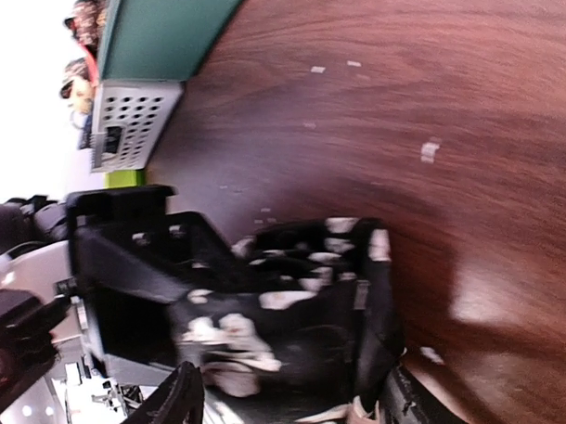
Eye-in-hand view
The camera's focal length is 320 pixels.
[request] Pixel [509, 230] — depth?
[reply] Approximately 7.2 cm
[request] Pixel [160, 17] — depth?
[reply] Approximately 16.8 cm
[request] Pixel [369, 139] — depth?
[reply] Approximately 11.2 cm
[request] Pixel [194, 242] — depth?
[reply] Approximately 14.3 cm
[request] Pixel [238, 108] — depth?
[reply] Approximately 19.2 cm
[request] Pixel [39, 28] — depth?
[reply] Approximately 48.9 cm
